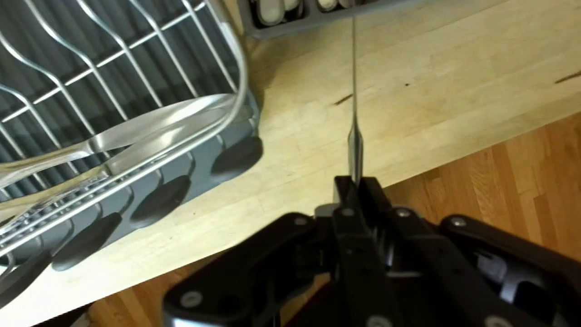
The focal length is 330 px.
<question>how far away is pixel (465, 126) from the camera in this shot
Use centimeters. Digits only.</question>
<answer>35.5</answer>
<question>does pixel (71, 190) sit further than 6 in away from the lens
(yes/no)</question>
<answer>yes</answer>
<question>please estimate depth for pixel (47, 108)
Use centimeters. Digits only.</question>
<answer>28.2</answer>
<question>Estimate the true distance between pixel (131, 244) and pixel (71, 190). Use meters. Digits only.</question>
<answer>0.097</answer>
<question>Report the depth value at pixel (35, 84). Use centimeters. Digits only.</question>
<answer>28.0</answer>
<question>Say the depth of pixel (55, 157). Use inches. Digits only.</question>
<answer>10.8</answer>
